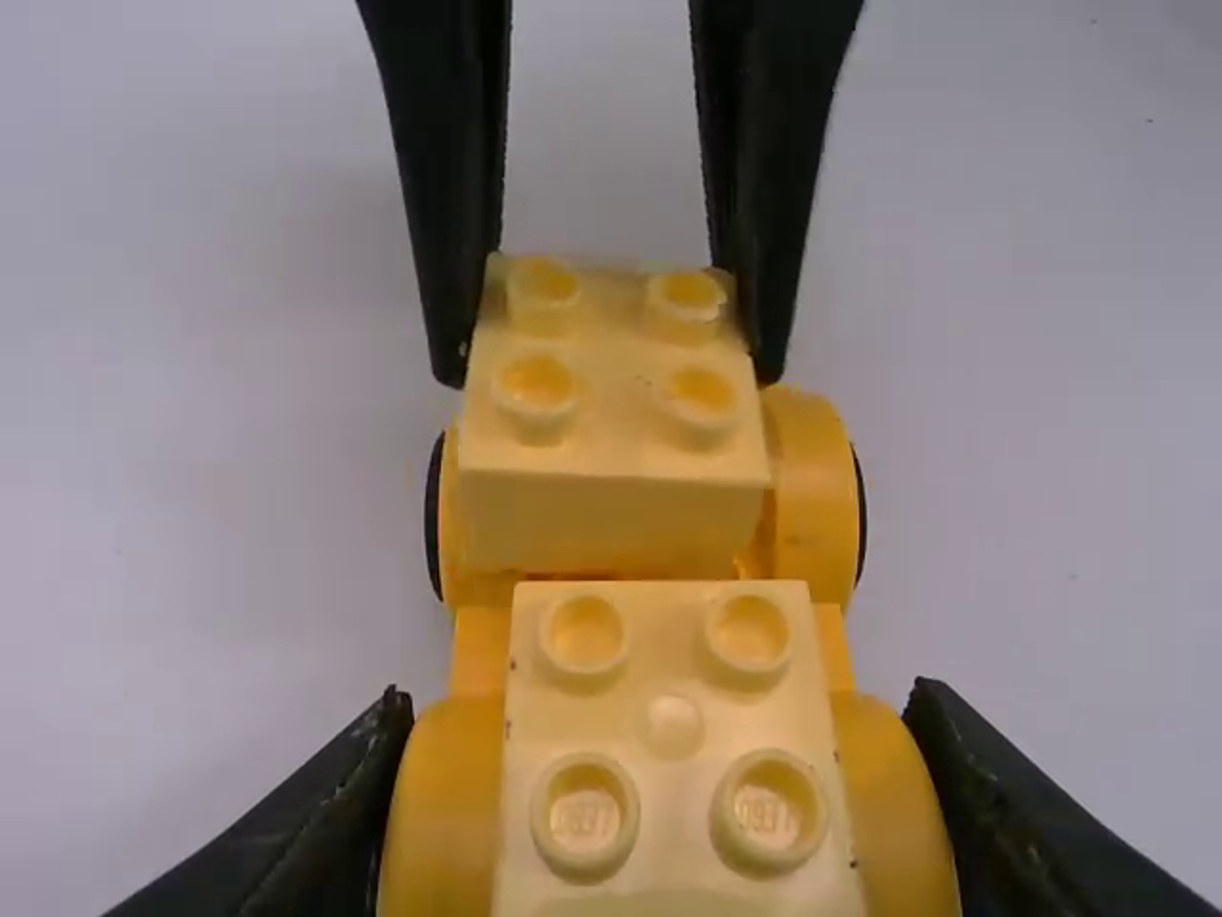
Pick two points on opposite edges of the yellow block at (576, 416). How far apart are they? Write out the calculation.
Real span ≈ 3.3 cm
Endpoints: (463, 413), (764, 423)
Apparent span = sqrt((764 - 463)^2 + (423 - 413)^2) = 301 px
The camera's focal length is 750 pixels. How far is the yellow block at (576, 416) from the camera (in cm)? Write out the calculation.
Distance = focal length * real span / apparent span = 750 * 3.3 / 301 = 8.2 cm
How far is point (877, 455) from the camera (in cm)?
14.1
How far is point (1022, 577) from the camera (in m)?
0.13
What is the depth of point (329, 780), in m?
0.07
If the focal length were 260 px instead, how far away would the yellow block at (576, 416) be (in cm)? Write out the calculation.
Distance = focal length * real span / apparent span = 260 * 3.3 / 301 = 2.9 cm
